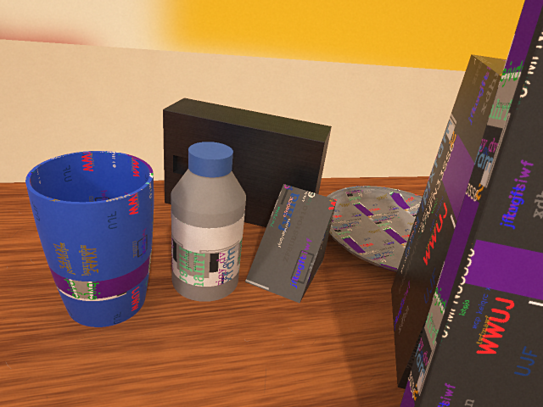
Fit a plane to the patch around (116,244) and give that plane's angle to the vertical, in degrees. ~3 degrees
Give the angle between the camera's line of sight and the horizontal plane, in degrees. ~30 degrees
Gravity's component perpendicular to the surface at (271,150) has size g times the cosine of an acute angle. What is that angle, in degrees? ~90 degrees
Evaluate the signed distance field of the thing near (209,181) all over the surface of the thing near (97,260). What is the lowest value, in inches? ~0.5 in
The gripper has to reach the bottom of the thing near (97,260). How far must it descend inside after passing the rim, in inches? ~3.9 in
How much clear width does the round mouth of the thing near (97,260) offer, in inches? ~2.6 in
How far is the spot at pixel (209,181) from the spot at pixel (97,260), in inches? ~3.3 in
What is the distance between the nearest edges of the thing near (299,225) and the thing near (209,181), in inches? ~0.2 in
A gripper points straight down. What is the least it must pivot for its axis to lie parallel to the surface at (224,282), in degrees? ~1 degree
